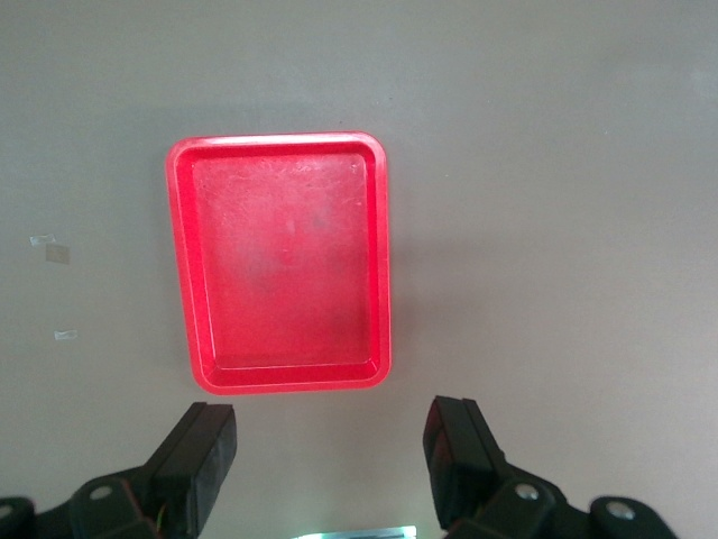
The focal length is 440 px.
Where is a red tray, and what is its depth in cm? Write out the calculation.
Location: (281, 224)
Edge pixels: (275, 136), (284, 391)
Span in pixels = sqrt((284 - 275)^2 + (391 - 136)^2) = 255 px
Actual span ≈ 33.0 cm
Depth = focal length * actual span / span in pixels = 440 * 33.0 / 255 = 56.9 cm
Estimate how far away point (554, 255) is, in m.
0.585
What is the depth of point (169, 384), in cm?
60.7
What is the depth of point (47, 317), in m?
0.578
